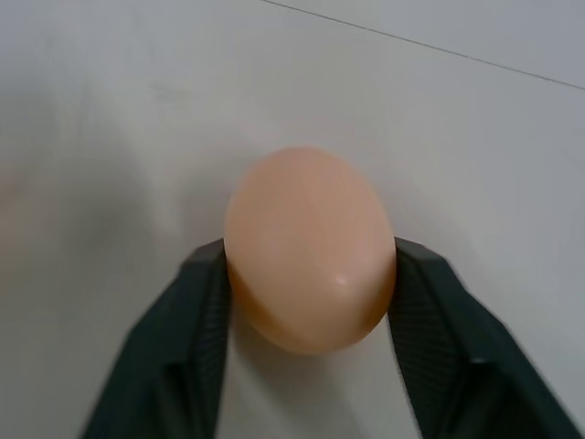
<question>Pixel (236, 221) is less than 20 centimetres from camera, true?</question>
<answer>yes</answer>
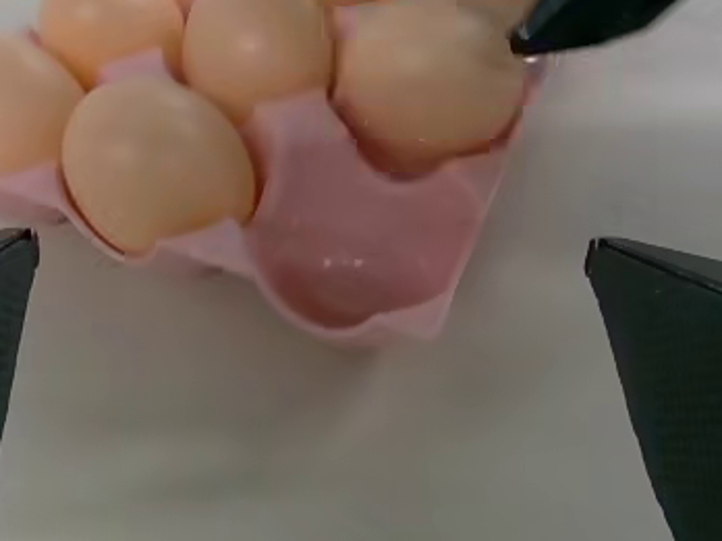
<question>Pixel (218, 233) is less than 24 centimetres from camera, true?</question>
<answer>yes</answer>
